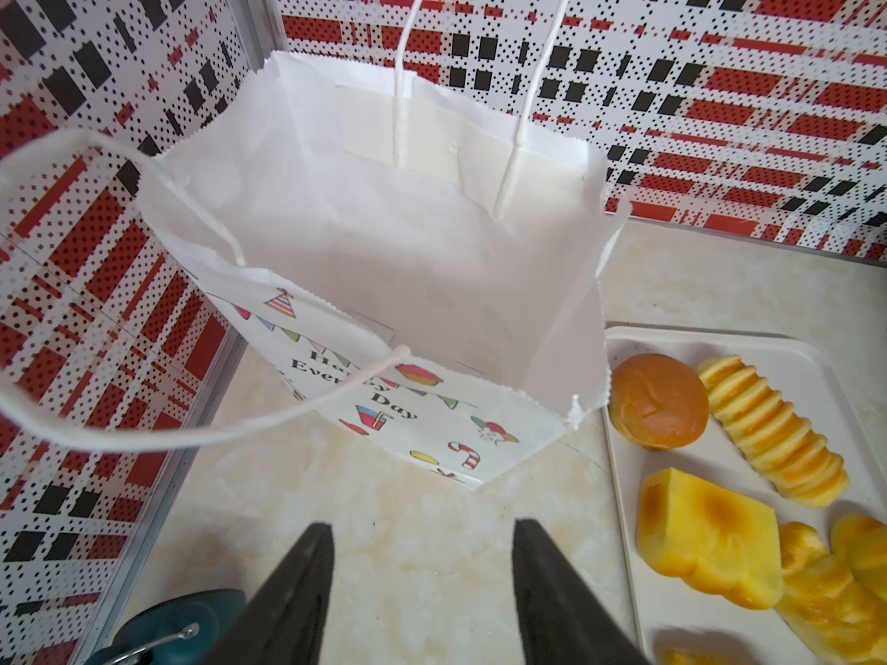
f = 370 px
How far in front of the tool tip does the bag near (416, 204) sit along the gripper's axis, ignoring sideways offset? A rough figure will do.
22 cm.
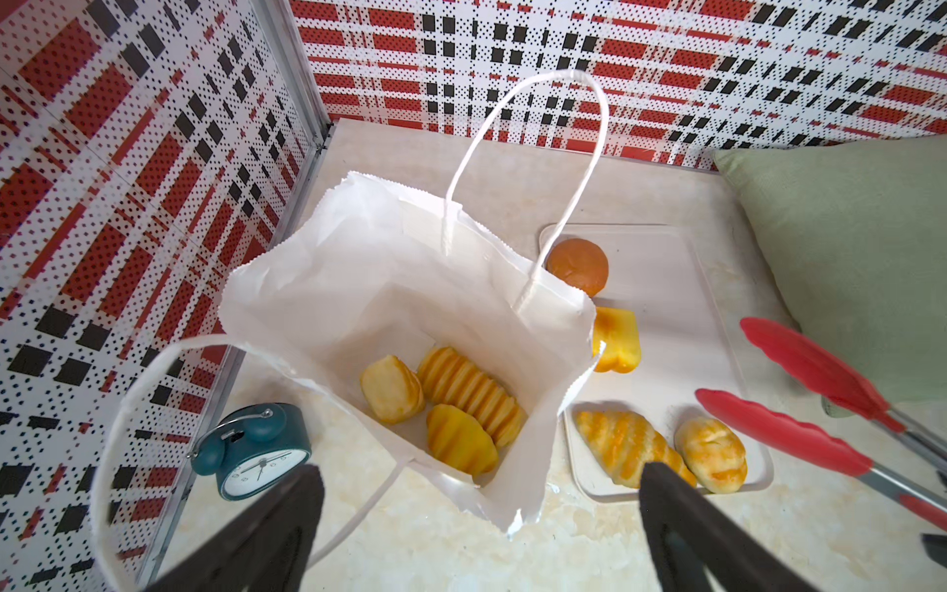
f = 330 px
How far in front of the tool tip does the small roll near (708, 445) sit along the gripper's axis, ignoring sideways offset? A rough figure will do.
21 cm.
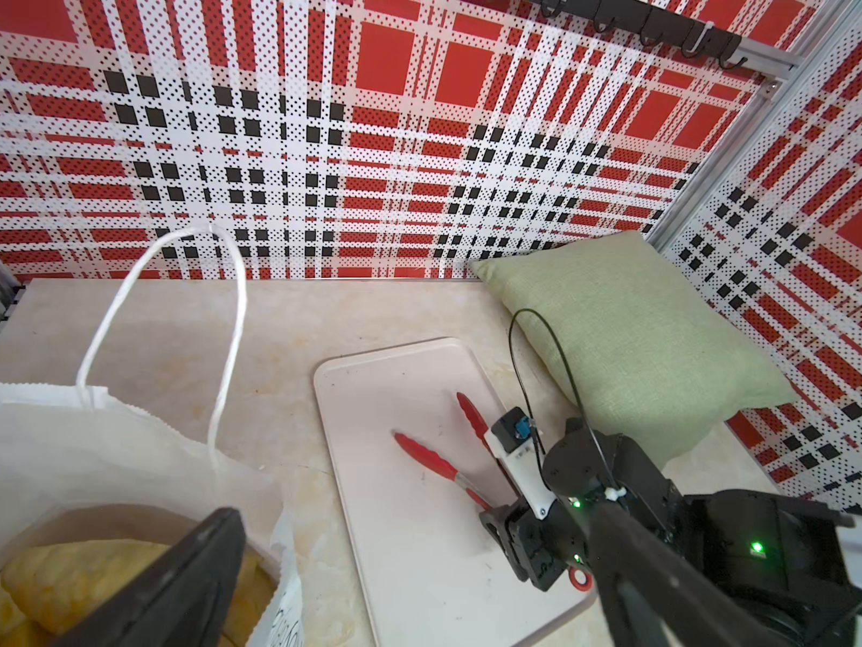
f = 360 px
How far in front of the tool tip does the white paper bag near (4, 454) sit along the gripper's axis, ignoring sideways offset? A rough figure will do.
10 cm.
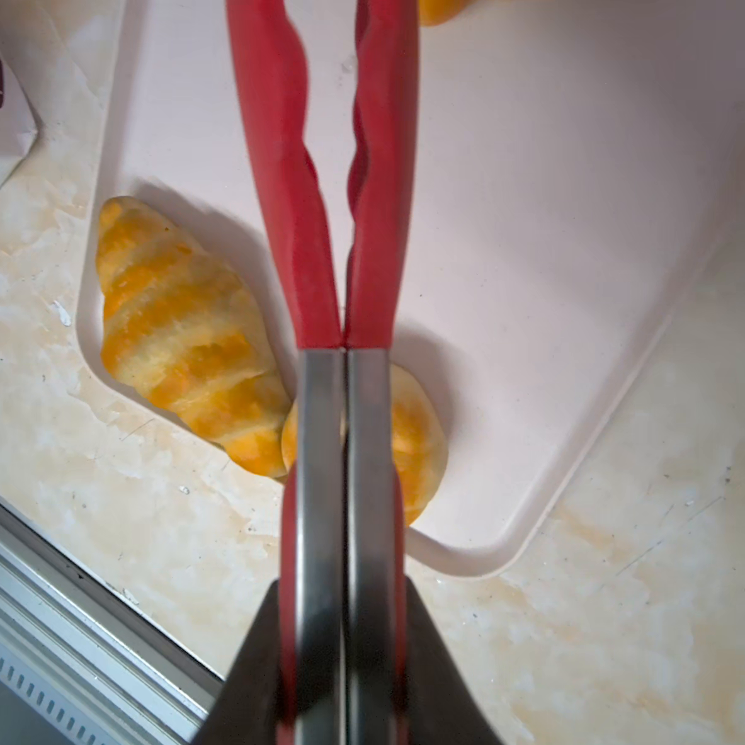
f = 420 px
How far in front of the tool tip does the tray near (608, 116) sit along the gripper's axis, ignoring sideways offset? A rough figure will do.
13 cm.
